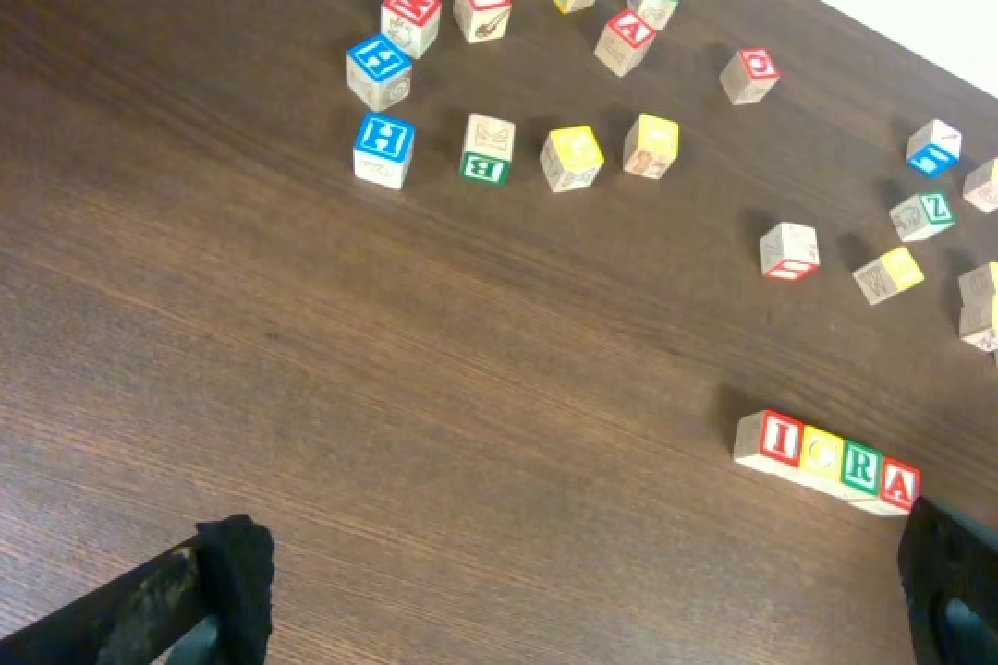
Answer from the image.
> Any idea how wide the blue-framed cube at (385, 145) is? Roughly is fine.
It measures about 3 cm.
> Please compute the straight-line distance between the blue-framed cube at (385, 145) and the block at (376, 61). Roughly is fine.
Approximately 6 cm.
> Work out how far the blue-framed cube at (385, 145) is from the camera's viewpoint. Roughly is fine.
I'd estimate 36 cm.
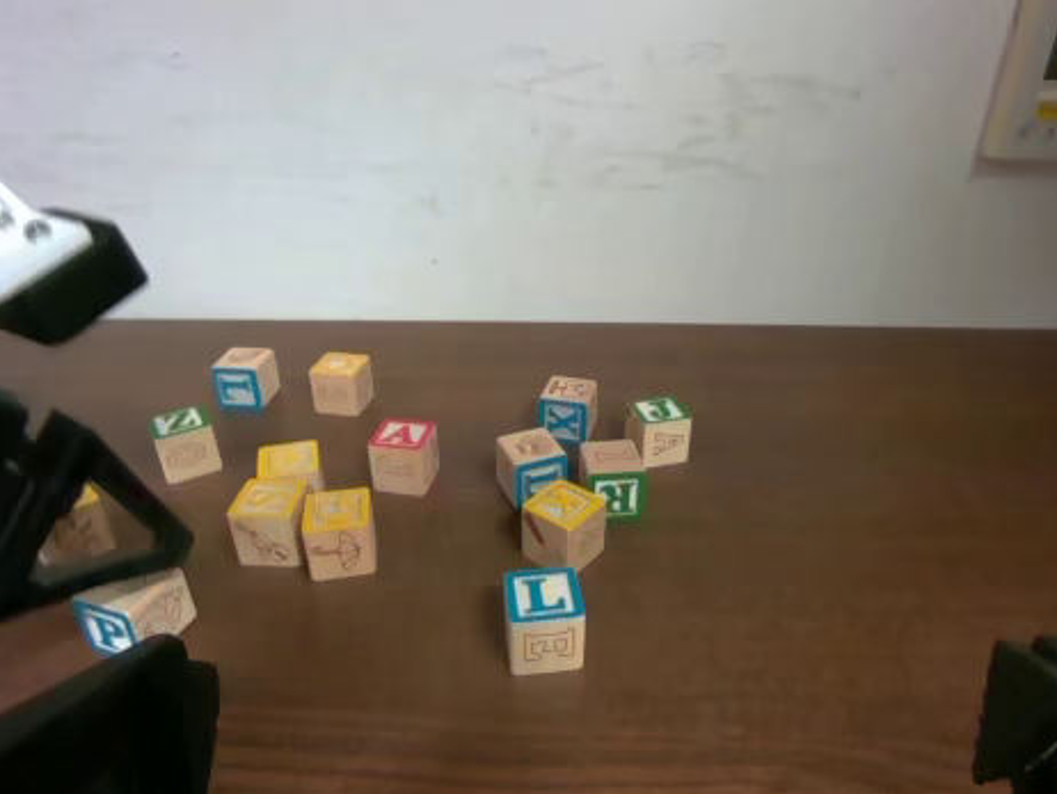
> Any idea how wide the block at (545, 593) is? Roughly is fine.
It measures about 3 cm.
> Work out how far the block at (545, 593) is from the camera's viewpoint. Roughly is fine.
I'd estimate 30 cm.
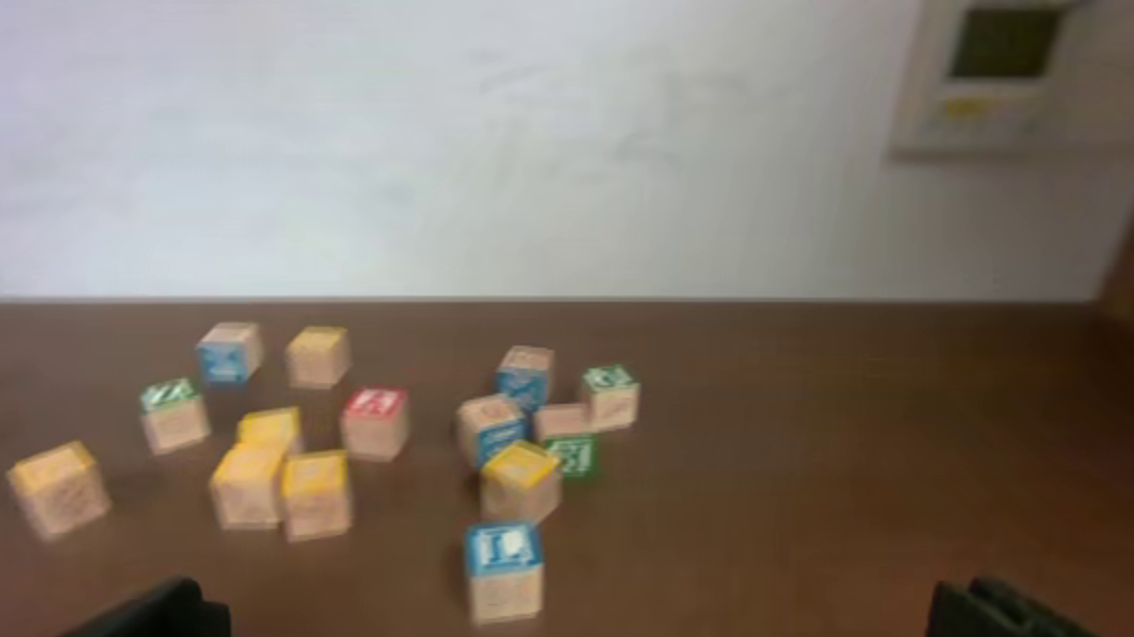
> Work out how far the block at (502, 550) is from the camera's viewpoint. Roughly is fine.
I'd estimate 30 cm.
